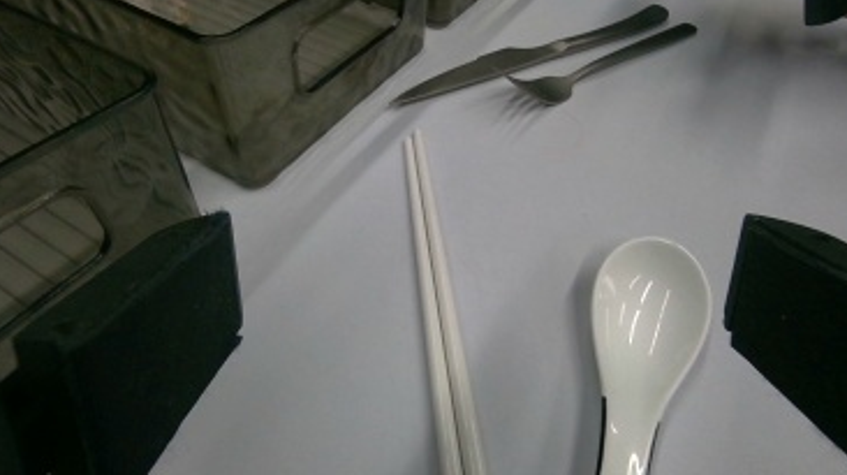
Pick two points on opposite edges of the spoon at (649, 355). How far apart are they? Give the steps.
True size: about 3.7 cm
Endpoints: (595, 355), (697, 355)
Size in the image = 697 - 595 = 102 px
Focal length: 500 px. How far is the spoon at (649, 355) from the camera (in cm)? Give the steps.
Distance = focal length * true size / size in the image = 500 * 3.7 / 102 = 18.1 cm
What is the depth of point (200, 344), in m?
0.075
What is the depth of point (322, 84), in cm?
23.1
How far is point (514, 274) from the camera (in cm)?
21.0
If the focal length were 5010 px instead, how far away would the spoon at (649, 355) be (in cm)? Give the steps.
Distance = focal length * true size / size in the image = 5010 * 3.7 / 102 = 181.7 cm
